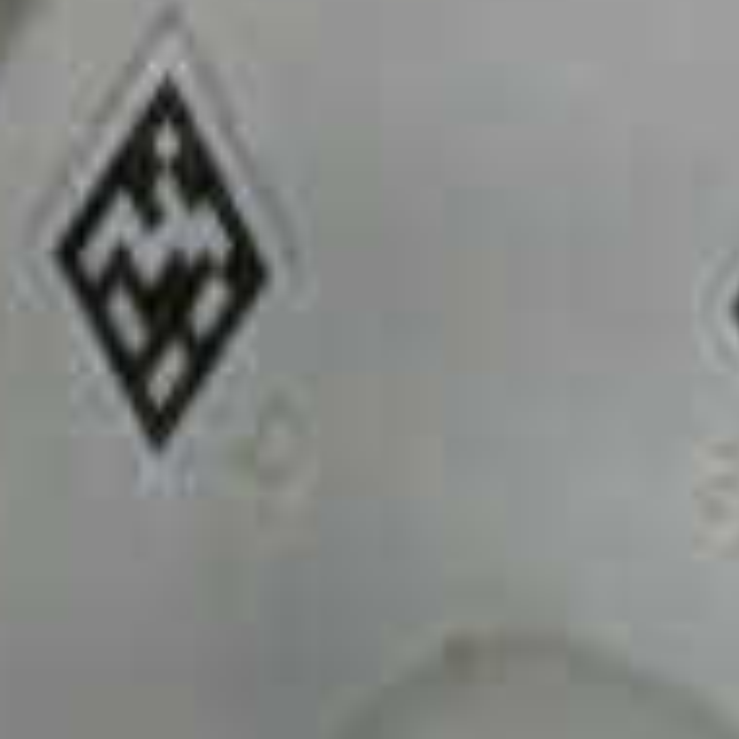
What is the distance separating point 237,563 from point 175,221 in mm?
27

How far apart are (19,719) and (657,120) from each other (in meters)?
0.10

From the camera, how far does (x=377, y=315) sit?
0.541 ft

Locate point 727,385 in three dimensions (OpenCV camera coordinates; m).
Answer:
(0.048, 0.001, 0.161)

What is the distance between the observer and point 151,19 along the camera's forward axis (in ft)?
0.55

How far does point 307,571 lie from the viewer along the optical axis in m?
0.17

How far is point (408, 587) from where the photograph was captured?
164 millimetres

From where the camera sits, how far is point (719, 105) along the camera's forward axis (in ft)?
0.53

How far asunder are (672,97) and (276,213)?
54mm

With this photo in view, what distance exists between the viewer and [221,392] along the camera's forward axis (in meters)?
0.17

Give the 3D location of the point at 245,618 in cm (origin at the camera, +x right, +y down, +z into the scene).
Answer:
(-1.7, 1.9, 16.5)

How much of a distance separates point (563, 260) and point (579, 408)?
0.01 metres

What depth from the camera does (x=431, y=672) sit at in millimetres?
163

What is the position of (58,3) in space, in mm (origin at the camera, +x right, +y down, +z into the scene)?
(-41, -27, 169)

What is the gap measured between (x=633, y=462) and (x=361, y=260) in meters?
0.04

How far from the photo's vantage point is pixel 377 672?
16.4 centimetres

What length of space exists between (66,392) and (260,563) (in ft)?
0.10

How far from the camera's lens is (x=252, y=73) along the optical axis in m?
0.17
